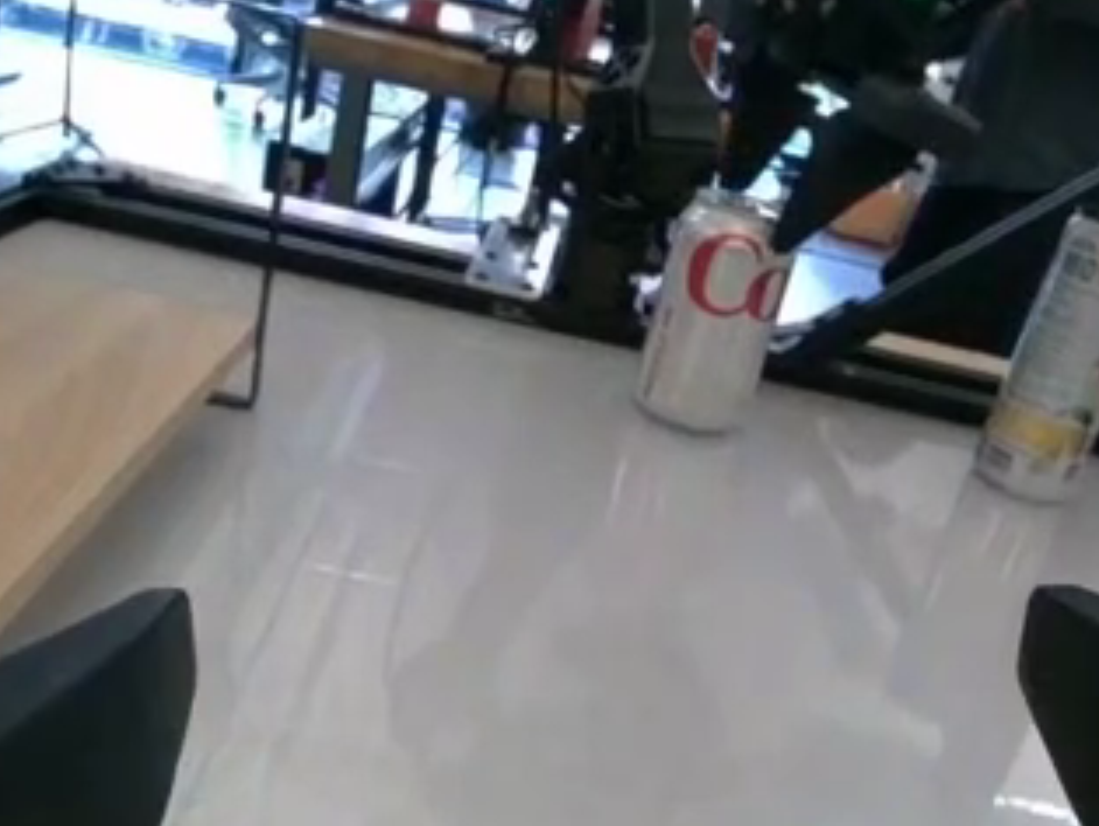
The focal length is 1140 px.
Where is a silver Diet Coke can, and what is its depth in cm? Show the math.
Pixel: (722, 292)
Edge pixels: (688, 429), (745, 202)
Span in the image = √((745 − 688)² + (429 − 202)²) = 234 px
Real span ≈ 12.4 cm
Depth = focal length × real span / span in the image = 1140 × 12.4 / 234 = 60.4 cm
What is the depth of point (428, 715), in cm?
37.6
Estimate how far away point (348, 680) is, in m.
0.38
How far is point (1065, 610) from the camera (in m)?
0.10
